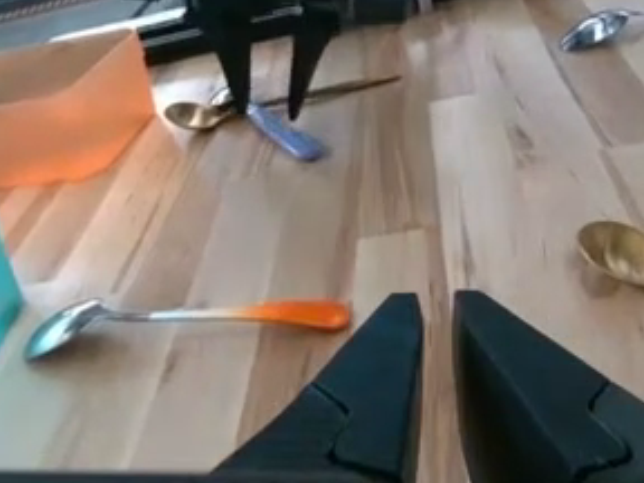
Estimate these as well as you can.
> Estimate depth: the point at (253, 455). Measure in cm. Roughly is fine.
I'd estimate 6 cm.
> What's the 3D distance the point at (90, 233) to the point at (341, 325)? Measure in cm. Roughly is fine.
Close to 21 cm.
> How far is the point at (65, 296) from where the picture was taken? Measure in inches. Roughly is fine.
16 in, roughly.
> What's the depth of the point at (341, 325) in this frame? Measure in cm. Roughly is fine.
It's about 32 cm away.
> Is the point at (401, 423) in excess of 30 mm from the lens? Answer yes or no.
Yes
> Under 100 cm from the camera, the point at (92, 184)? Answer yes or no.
Yes
